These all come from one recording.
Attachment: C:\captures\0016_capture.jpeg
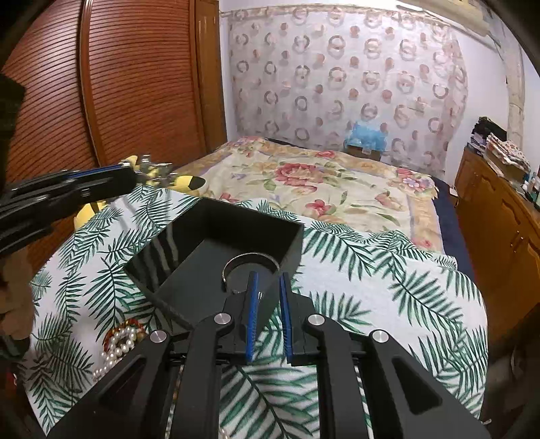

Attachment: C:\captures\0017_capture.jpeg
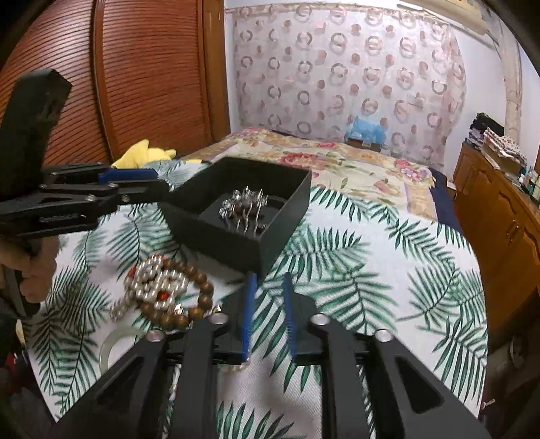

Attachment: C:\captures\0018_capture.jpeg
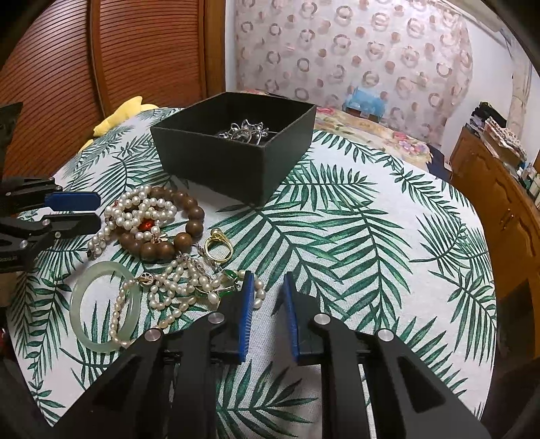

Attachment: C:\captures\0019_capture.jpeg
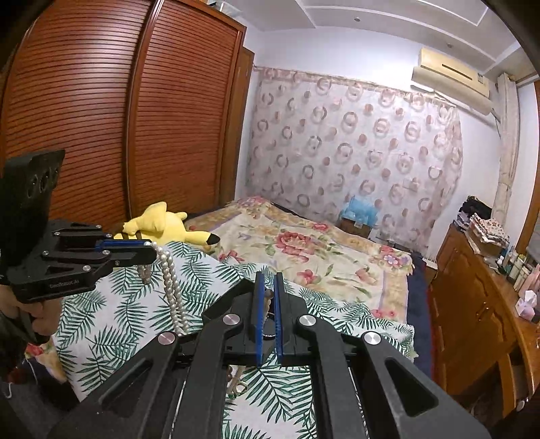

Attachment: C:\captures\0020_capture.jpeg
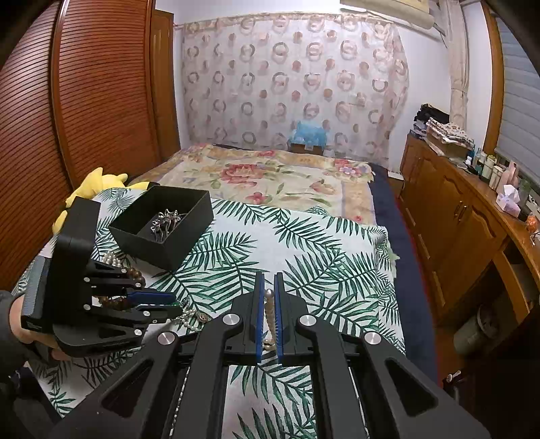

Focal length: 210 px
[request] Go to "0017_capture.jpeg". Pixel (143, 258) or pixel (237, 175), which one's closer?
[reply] Going with pixel (143, 258).
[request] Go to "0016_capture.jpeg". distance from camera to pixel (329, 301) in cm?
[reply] About 19.1 cm.
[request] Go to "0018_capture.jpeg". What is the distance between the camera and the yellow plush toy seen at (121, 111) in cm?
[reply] The camera is 49.8 cm from the yellow plush toy seen at (121, 111).
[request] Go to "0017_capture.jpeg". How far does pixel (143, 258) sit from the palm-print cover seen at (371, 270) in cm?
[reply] About 25.9 cm apart.
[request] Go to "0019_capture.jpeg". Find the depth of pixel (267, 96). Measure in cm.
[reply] That's 201.3 cm.
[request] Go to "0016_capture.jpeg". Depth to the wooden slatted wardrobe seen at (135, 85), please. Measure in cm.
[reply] Estimated at 67.2 cm.
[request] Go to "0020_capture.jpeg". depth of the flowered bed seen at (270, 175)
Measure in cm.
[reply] I'd say 113.8 cm.
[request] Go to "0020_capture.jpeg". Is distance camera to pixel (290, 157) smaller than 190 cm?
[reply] Yes.
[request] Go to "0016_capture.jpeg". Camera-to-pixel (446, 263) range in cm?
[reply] Maybe 47.7 cm.
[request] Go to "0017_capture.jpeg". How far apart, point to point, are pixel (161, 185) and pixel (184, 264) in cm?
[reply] Best guess: 8.9 cm.
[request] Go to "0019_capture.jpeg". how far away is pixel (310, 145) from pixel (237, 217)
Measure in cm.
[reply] It comes to 119.4 cm.
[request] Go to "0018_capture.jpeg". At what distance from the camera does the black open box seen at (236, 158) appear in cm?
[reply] About 14.5 cm from the camera.
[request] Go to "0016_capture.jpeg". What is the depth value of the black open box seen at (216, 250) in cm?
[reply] About 24.8 cm from the camera.
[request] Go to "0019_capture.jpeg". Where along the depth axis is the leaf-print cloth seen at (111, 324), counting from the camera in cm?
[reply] Its depth is about 29.7 cm.
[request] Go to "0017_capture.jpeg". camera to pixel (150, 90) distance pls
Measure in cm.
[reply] Looks like 77.2 cm.
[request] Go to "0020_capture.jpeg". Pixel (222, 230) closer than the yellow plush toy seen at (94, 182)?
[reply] Yes.
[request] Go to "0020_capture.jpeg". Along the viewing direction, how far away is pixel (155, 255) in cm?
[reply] That's 25.0 cm.
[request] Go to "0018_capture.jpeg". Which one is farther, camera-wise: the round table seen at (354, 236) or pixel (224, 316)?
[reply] It would be the round table seen at (354, 236).
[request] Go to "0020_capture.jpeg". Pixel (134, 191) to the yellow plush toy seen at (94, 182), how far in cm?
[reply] 38.4 cm or so.
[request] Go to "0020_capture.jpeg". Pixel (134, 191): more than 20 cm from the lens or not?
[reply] Yes.
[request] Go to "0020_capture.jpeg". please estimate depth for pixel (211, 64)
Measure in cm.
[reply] Maybe 160.2 cm.
